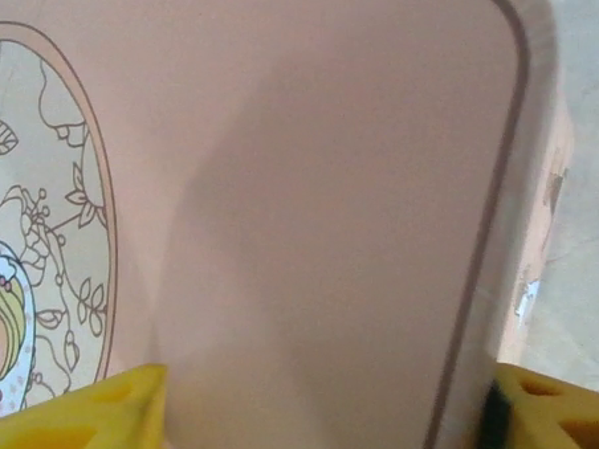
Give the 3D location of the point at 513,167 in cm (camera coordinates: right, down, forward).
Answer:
(2.8, -0.8, 6.8)

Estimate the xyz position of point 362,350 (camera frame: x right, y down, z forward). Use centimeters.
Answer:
(0.9, 1.8, 7.6)

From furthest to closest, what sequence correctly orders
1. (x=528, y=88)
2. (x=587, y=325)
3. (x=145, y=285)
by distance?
(x=587, y=325) > (x=145, y=285) > (x=528, y=88)

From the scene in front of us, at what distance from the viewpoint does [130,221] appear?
0.326 ft

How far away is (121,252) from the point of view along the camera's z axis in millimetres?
100

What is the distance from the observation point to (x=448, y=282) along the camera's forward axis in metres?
0.072

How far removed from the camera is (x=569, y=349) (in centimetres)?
13.7

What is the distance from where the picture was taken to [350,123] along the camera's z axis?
3.08 inches

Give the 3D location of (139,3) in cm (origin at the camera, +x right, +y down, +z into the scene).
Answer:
(-3.1, -4.3, 10.1)

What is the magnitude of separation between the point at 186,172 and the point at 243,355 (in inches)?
1.30

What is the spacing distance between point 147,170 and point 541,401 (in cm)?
7.6

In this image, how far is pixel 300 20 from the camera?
0.272 ft

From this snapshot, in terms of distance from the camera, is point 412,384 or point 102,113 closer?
point 412,384

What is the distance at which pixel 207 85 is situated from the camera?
0.091 m

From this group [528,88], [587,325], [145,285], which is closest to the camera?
[528,88]

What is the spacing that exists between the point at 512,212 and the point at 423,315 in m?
0.019

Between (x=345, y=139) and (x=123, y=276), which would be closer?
(x=345, y=139)

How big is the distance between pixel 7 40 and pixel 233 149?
0.240ft

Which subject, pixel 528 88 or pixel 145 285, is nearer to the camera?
pixel 528 88

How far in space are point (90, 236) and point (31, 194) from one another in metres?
0.022

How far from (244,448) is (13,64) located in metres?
0.099

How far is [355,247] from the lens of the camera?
3.06 inches

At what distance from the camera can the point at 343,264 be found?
3.09 inches
